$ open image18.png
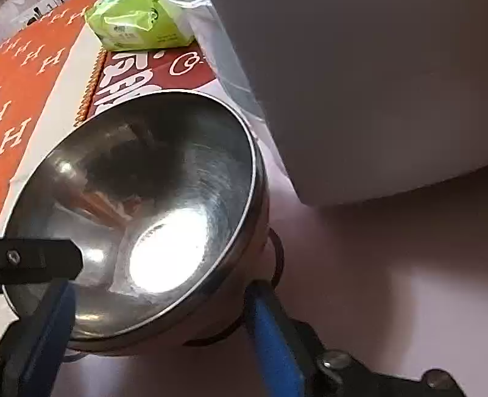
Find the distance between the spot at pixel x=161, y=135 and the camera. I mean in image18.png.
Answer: 18.1 centimeters
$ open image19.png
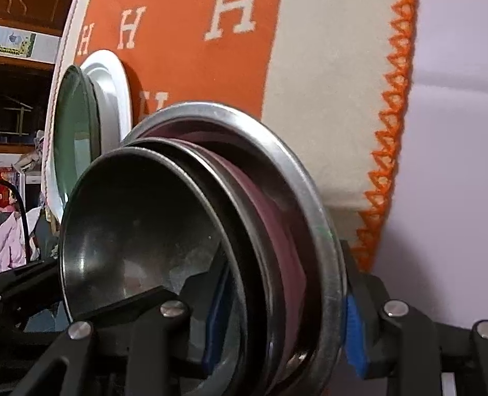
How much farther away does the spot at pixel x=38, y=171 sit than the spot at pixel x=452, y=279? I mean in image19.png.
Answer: 227.6 centimeters
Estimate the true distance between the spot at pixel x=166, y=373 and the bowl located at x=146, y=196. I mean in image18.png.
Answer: 8.9 centimeters
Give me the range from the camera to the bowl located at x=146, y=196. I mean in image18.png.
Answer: 18.6 centimeters
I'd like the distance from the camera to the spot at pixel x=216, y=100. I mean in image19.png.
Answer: 19.9 centimeters
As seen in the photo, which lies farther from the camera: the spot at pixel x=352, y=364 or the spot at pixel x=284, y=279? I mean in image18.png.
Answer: the spot at pixel x=284, y=279
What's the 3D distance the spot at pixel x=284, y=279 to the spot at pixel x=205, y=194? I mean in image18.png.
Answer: 5.5 centimeters
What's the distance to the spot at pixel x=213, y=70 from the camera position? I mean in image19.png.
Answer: 19.9 centimeters
